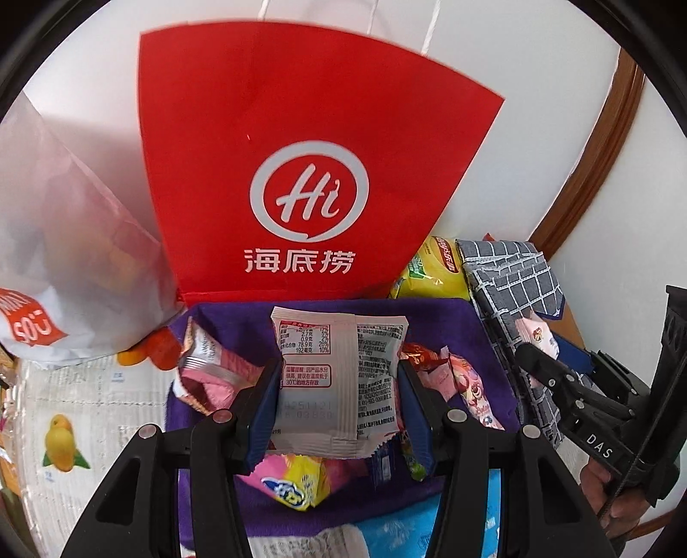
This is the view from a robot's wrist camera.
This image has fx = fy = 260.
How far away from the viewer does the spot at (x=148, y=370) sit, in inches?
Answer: 8
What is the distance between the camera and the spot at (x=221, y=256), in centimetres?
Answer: 20
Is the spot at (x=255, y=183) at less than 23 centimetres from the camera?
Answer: yes
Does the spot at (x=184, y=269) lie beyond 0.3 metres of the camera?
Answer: no
